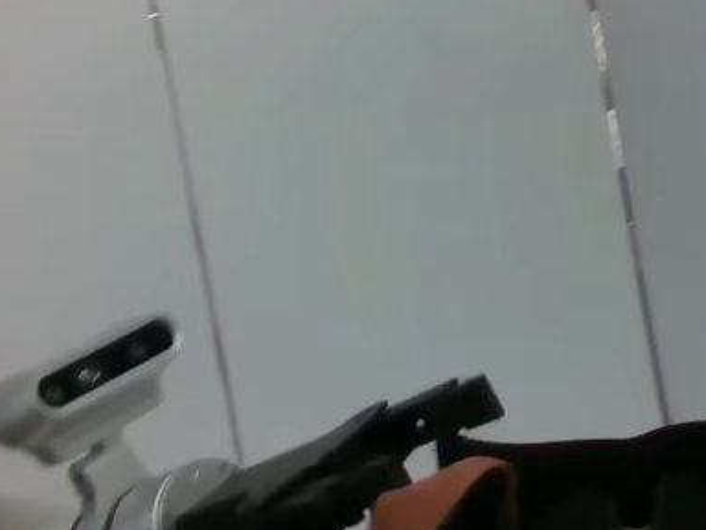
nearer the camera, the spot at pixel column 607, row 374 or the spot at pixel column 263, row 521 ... the spot at pixel column 263, row 521
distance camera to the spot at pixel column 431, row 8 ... 94.4 centimetres
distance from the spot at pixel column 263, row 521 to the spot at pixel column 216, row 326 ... 45.6 centimetres
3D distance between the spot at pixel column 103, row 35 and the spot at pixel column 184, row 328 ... 24.0 centimetres
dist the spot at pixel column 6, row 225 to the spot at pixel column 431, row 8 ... 38.5 centimetres
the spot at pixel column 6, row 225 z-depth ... 87.7 centimetres
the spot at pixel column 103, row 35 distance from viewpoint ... 87.9 centimetres
